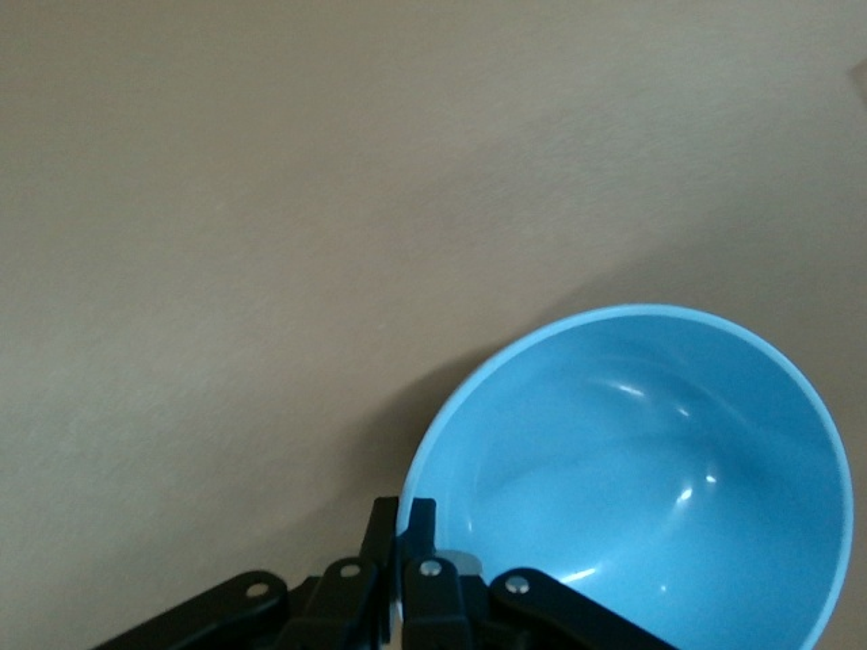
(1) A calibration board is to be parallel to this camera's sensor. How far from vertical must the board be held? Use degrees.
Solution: 84
